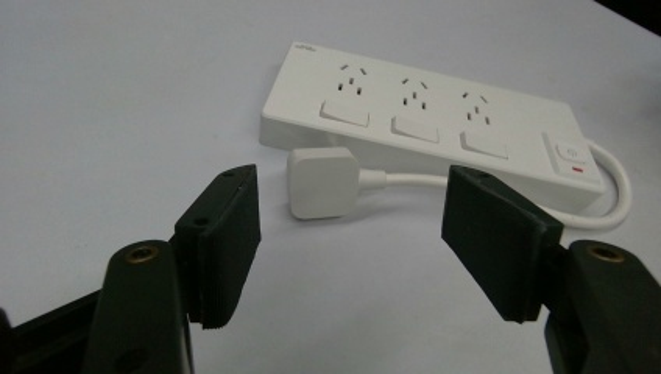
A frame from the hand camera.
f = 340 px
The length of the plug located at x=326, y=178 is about 5.2 centimeters.
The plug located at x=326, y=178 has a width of 3.6 centimeters.
